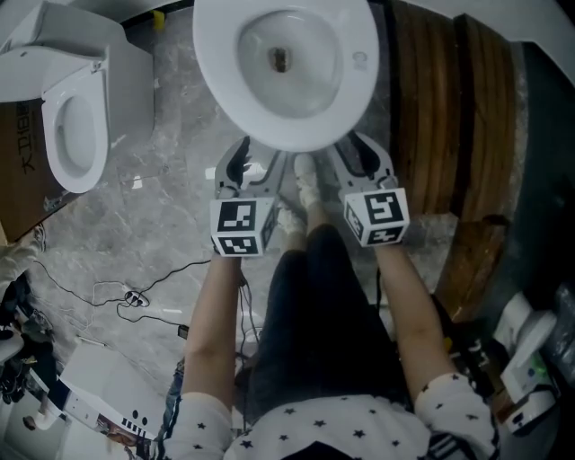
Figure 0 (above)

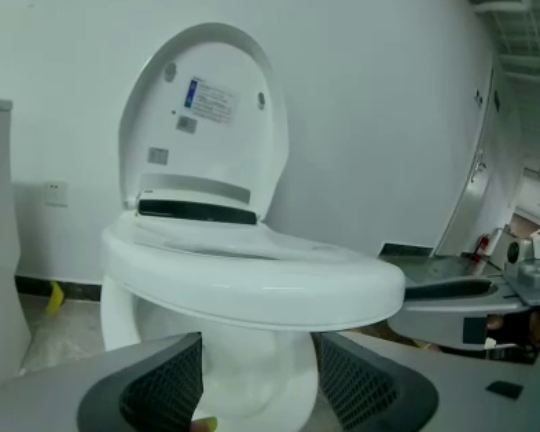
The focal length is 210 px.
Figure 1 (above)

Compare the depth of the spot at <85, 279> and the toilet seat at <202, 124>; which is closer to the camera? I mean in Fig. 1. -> The toilet seat at <202, 124>, by the look of it.
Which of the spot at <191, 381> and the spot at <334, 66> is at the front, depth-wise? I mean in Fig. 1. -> The spot at <191, 381> is closer.
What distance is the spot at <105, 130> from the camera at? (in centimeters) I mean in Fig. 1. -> 49.5 cm.
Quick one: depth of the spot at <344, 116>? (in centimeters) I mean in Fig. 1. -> Approximately 80.0 cm.
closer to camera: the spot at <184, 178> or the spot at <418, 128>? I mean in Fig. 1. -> I'd say the spot at <184, 178>.
